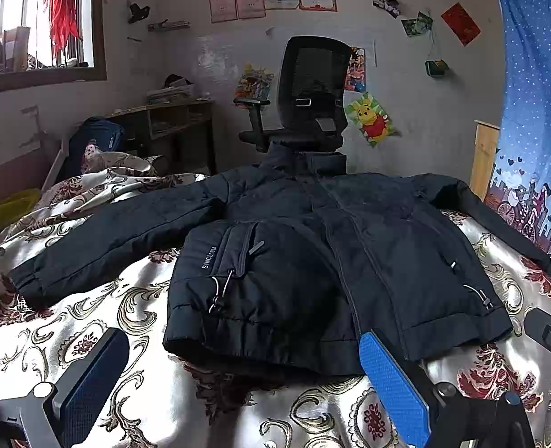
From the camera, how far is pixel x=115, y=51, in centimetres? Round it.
118 centimetres
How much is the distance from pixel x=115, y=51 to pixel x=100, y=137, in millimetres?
790 millimetres
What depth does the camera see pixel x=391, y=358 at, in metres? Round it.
0.08 metres
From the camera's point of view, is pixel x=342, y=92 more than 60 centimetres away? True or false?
true
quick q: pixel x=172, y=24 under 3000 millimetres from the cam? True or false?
true
